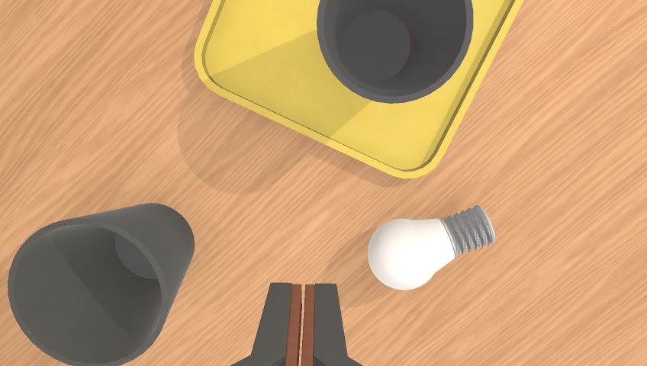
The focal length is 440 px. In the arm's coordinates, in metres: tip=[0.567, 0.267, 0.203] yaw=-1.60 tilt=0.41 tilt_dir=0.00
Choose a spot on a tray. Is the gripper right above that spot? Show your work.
Tray: at (312, 102)
Spot straight below the gripper: (318, 177)
Offset right in the image: about -0.004 m
Offset up in the image: about 0.048 m
Image right, in the arm's axes = (cos(yaw), sin(yaw)) = (cos(-1.60), sin(-1.60)) = (-0.029, -1.000)
Image up, in the arm's axes = (-sin(yaw), cos(yaw)) = (1.000, -0.029)
Move = offset right * image right + offset up * image up = -0.004 * (-0.029, -1.000) + 0.048 * (1.000, -0.029) = (0.048, 0.003) m
Goal = tip + move = (0.567, 0.267) + (0.048, 0.003) = (0.615, 0.270) m
Length of the move = sqrt(0.048^2 + 0.003^2) = 0.048 m
Lined up (within 0.02 m)? 0.048 >= 0.02, so no
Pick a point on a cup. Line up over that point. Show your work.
Cup: at (394, 45)
Spot straight below the gripper: (318, 177)
Offset right in the image: about 0.045 m
Offset up in the image: about 0.082 m
Image right, in the arm's axes = (cos(yaw), sin(yaw)) = (cos(-1.60), sin(-1.60)) = (-0.029, -1.000)
Image up, in the arm's axes = (-sin(yaw), cos(yaw)) = (1.000, -0.029)
Move = offset right * image right + offset up * image up = 0.045 * (-0.029, -1.000) + 0.082 * (1.000, -0.029) = (0.081, -0.047) m
Goal = tip + move = (0.567, 0.267) + (0.081, -0.047) = (0.648, 0.220) m
Length of the move = sqrt(0.081^2 + (-0.047)^2) = 0.094 m
Lined up already (within 0.02 m)? 0.094 >= 0.02, so no
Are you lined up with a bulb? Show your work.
Bulb: at (425, 245)
Spot straight below the gripper: (318, 177)
Offset right in the image: about 0.063 m
Offset up in the image: about -0.032 m
Image right, in the arm's axes = (cos(yaw), sin(yaw)) = (cos(-1.60), sin(-1.60)) = (-0.029, -1.000)
Image up, in the arm's axes = (-sin(yaw), cos(yaw)) = (1.000, -0.029)
Move = offset right * image right + offset up * image up = 0.063 * (-0.029, -1.000) + (-0.032) * (1.000, -0.029) = (-0.034, -0.062) m
Goal = tip + move = (0.567, 0.267) + (-0.034, -0.062) = (0.533, 0.205) m
Length of the move = sqrt((-0.034)^2 + (-0.062)^2) = 0.071 m
Lined up (within 0.02 m)? 0.071 >= 0.02, so no
